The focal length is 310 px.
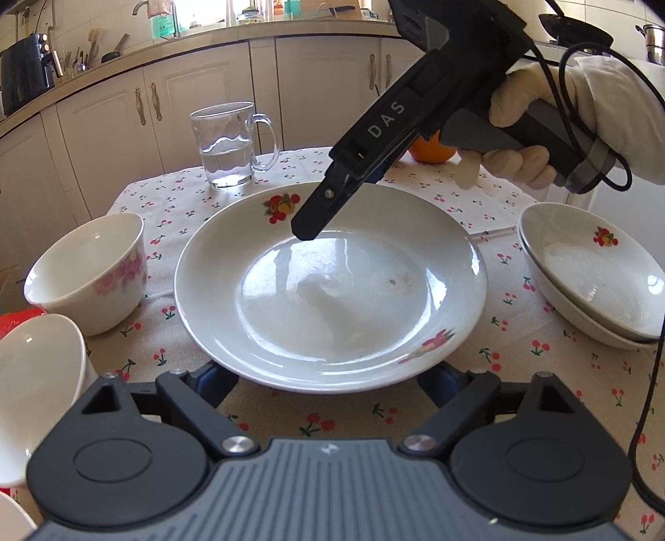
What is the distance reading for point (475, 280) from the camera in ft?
0.50

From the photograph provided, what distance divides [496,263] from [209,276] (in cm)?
22.1

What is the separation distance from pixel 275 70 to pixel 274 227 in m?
0.94

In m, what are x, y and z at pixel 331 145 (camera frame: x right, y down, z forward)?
(0.008, -0.509, 1.107)

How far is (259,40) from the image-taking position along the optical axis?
77.9 cm

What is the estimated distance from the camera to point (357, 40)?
0.85 meters

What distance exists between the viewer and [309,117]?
39.96 inches

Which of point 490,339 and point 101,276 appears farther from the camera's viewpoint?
point 490,339

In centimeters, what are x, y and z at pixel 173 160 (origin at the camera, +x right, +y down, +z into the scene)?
(-56.1, -42.9, 96.2)

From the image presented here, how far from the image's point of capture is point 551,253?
23.0cm

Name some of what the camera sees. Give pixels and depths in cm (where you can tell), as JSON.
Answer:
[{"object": "orange", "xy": [430, 152], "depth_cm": 39.4}, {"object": "pink-flowered bowl", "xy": [89, 271], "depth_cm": 20.5}, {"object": "plain white bowl", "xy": [33, 395]}]

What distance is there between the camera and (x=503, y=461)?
0.157ft

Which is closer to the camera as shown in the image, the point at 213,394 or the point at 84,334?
the point at 213,394

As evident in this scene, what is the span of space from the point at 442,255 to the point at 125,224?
237 mm

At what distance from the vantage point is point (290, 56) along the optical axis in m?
0.85

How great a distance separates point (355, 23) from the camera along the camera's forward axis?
2.555 ft

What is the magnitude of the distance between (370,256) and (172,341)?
0.468 ft

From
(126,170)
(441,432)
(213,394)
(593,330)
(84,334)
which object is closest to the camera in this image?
(441,432)
